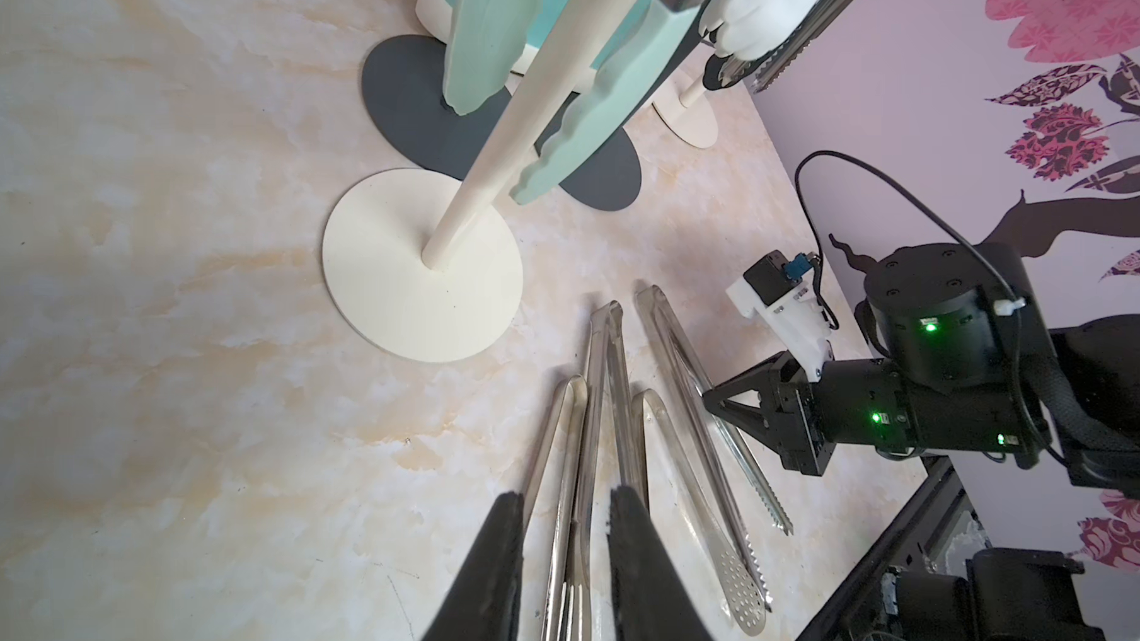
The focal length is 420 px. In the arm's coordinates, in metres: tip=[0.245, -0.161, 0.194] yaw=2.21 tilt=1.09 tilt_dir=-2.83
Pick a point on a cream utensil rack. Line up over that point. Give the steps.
Cream utensil rack: pixel (425, 266)
Spot straight below the gripper: (390, 527)
Gap right in the image ≈ -0.008 m (measured in the arm's xy plane; from this camera angle, the point appears right of the landing spot)
Gap up in the image ≈ 0.149 m
Image right, in the arm's axes = (cos(yaw), sin(yaw)) = (cos(2.21), sin(2.21)) = (-0.597, 0.803)
Image up, in the arm's axes = (-sin(yaw), cos(yaw)) = (-0.803, -0.597)
Move = gap right · image right + gap up · image up = -0.008 · (-0.597, 0.803) + 0.149 · (-0.803, -0.597) = (-0.115, -0.095) m
New position = tip + move = (0.245, -0.161) + (-0.115, -0.095) = (0.130, -0.256) m
Length of the move = √((-0.115)² + (-0.095)²) = 0.149 m
Lined up before moving (within 0.02 m)? 0.149 ≥ 0.02, so no
